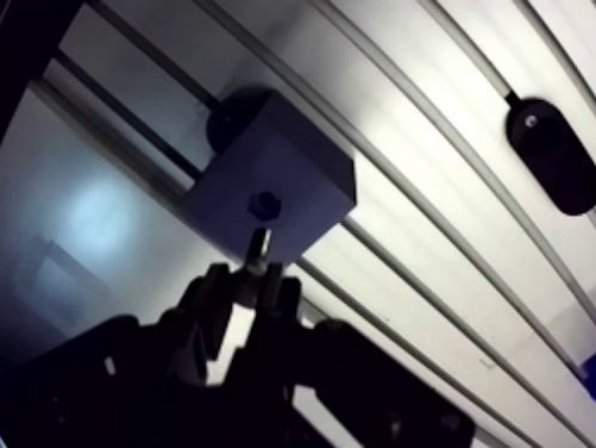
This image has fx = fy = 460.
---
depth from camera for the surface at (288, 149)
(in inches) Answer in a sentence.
The range from the camera to the surface at (288, 149) is 9.5 inches.

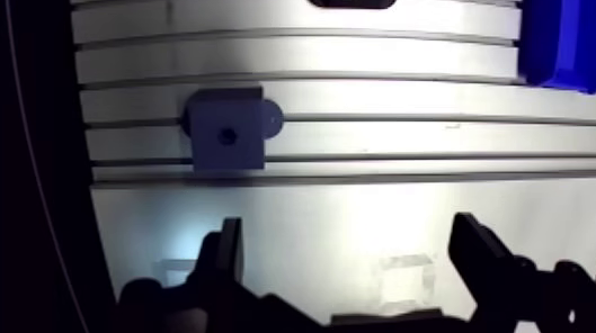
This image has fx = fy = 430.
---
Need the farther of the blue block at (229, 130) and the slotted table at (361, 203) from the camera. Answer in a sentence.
Of the blue block at (229, 130) and the slotted table at (361, 203), the one with the larger depth is the slotted table.

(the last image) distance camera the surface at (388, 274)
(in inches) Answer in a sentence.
The surface at (388, 274) has a depth from the camera of 22.6 inches.

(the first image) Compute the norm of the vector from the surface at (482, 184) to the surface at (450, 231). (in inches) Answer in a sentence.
The segment joining the surface at (482, 184) and the surface at (450, 231) has a length of 1.9 inches.

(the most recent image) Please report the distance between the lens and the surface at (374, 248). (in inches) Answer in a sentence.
The surface at (374, 248) appears at a camera distance of 22.0 inches.

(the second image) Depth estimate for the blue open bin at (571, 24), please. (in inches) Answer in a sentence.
The picture puts the blue open bin at (571, 24) at a depth of 18.7 inches.

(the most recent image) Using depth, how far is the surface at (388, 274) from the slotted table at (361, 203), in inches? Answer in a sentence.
The slotted table at (361, 203) lies at a distance from the surface at (388, 274) of about 4.7 inches.

